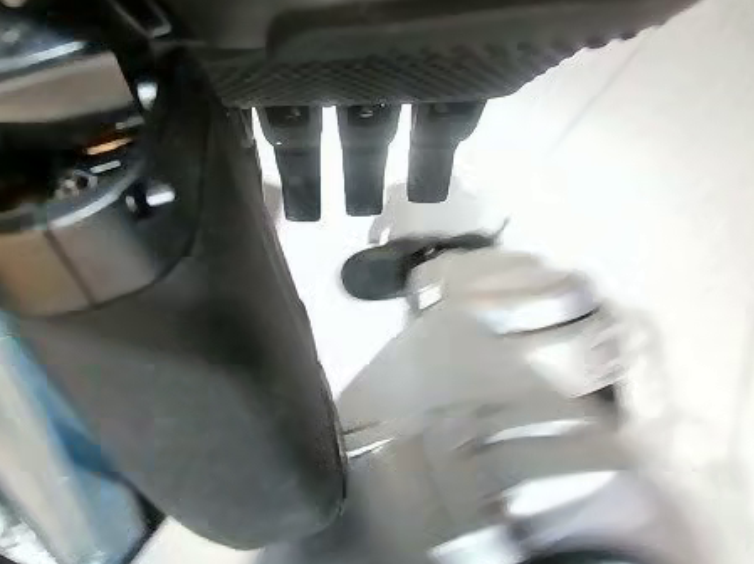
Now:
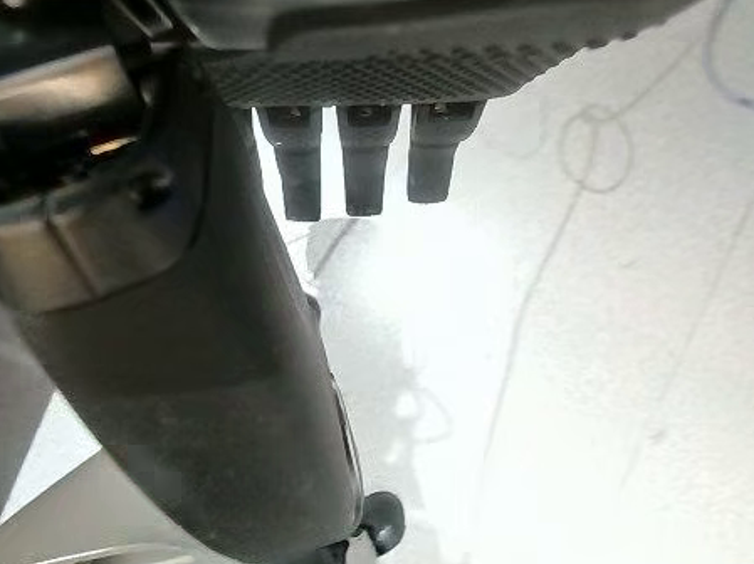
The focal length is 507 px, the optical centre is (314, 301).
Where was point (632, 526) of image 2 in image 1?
out of view
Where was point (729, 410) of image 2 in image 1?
out of view
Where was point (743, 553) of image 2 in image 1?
out of view
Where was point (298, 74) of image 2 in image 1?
on the gripper
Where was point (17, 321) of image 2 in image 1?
on the gripper
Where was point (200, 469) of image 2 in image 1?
on the gripper
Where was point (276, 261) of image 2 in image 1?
on the gripper
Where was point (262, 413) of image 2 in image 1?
on the gripper
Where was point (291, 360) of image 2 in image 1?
on the gripper
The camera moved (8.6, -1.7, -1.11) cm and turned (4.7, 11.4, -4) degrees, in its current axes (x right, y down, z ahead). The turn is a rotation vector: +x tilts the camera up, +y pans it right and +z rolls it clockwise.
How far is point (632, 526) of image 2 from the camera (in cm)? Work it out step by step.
Match in image 1: out of view, so can't triangulate
Depth: about 65.7 cm
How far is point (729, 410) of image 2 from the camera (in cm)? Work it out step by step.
Match in image 1: out of view, so can't triangulate
Depth: about 63.7 cm
